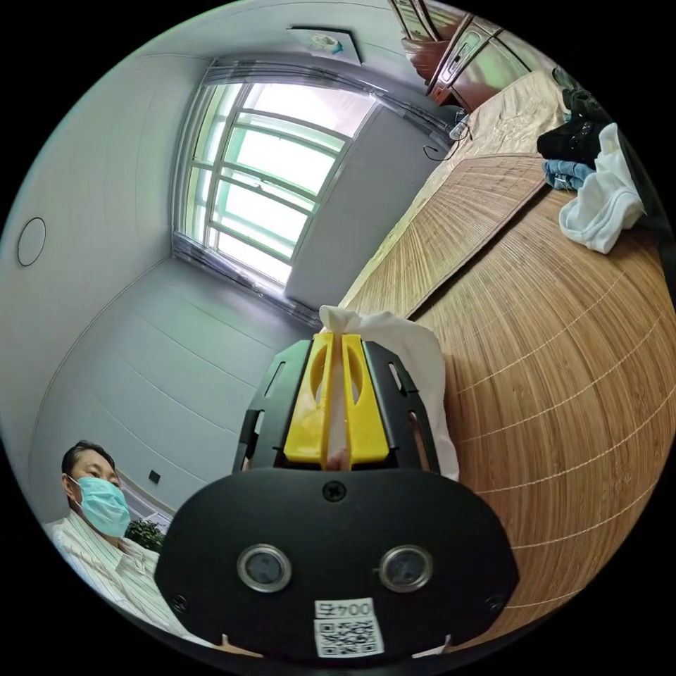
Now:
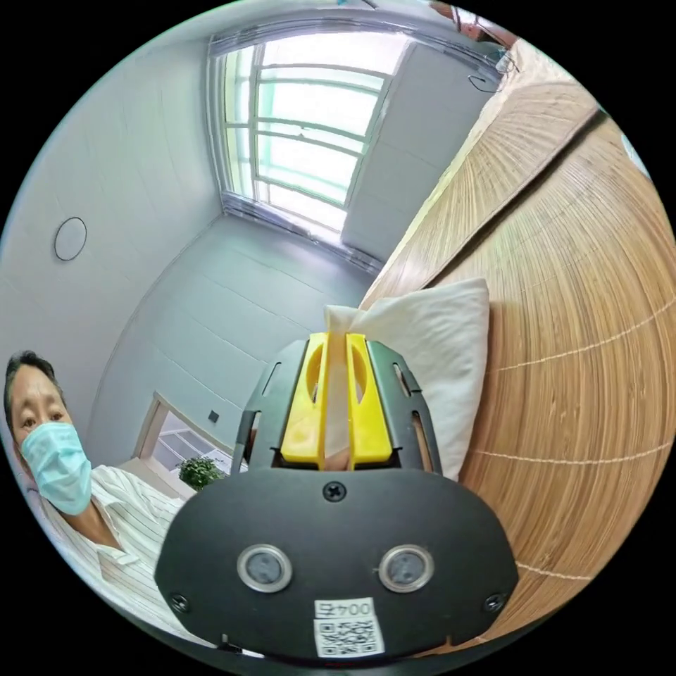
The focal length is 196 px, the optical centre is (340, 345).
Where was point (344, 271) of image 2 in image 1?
[286, 324]
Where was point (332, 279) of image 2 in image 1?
[273, 331]
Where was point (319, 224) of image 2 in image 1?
[264, 277]
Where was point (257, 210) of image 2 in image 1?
[205, 256]
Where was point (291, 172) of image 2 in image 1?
[243, 222]
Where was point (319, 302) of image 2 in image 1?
[261, 354]
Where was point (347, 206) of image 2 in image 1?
[293, 262]
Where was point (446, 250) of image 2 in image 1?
[404, 305]
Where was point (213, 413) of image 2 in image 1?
[153, 473]
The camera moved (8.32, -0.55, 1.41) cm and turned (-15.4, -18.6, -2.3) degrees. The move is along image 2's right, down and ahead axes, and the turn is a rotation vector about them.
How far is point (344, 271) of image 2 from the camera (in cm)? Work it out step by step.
In image 1: (286, 324)
Lens distortion: small
Corrected for the turn = (286, 324) rotated by (15.4, 18.6, 2.3) degrees = (352, 268)
Shift in x = 352 − 344 = 8 px, too small to triangulate
Estimated depth ≈ 247.9 cm
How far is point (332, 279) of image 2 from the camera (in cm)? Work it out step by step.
In image 1: (273, 331)
Lens distortion: small
Corrected for the turn = (273, 331) rotated by (15.4, 18.6, 2.3) degrees = (339, 276)
Shift in x = 339 − 332 = 7 px, too small to triangulate
Estimated depth ≈ 241.2 cm
